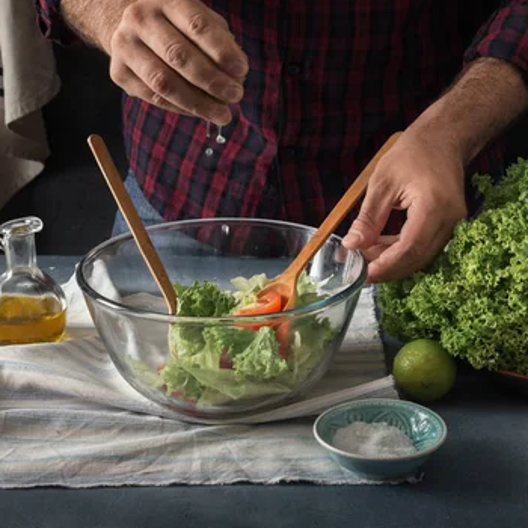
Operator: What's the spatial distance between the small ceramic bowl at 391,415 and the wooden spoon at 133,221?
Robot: 31 cm
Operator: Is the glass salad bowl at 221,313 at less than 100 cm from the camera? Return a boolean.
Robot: false
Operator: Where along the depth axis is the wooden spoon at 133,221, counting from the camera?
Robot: 154 cm
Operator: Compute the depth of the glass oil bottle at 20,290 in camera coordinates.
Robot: 158 cm
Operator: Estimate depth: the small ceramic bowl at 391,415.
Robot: 141 cm
